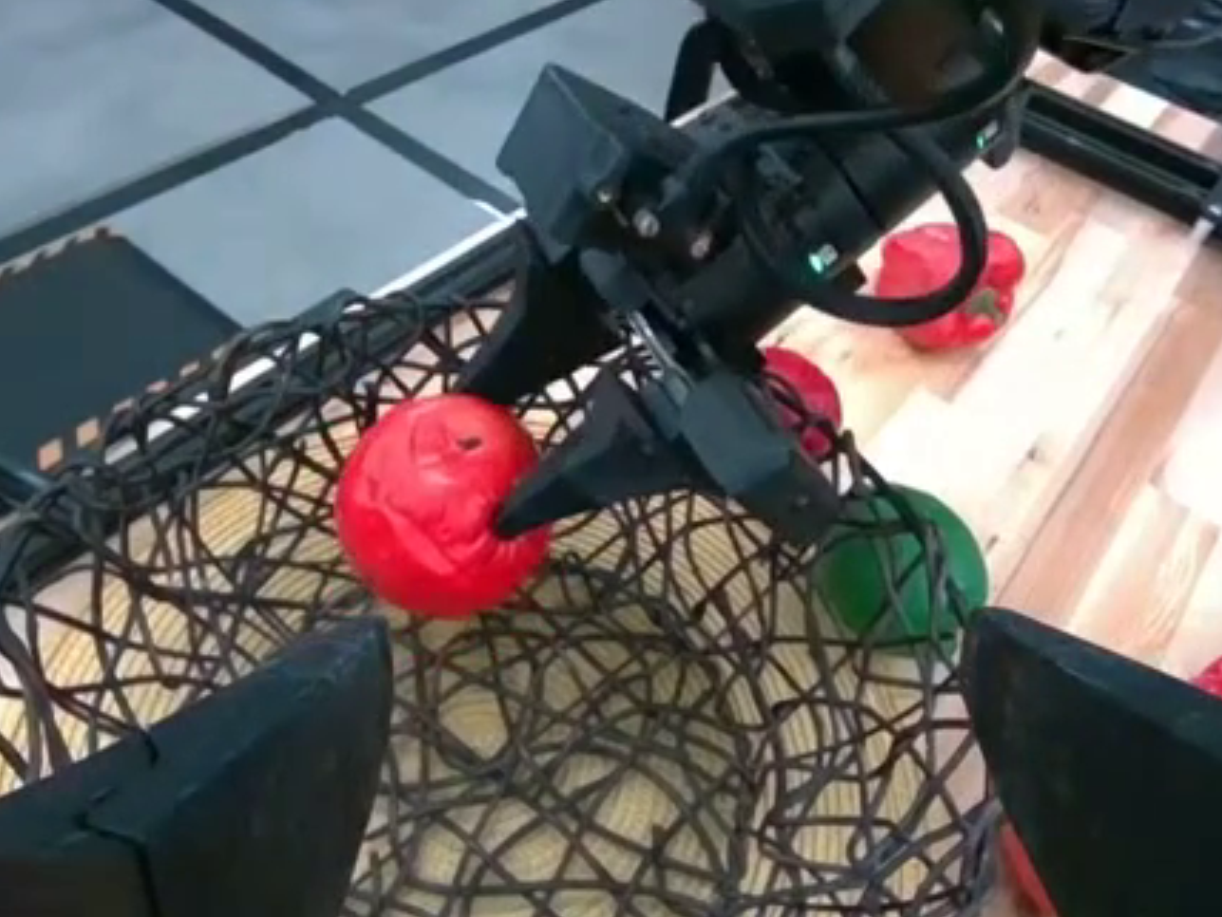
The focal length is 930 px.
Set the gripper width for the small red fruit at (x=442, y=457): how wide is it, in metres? 0.058
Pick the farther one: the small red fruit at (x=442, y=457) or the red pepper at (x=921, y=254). red pepper
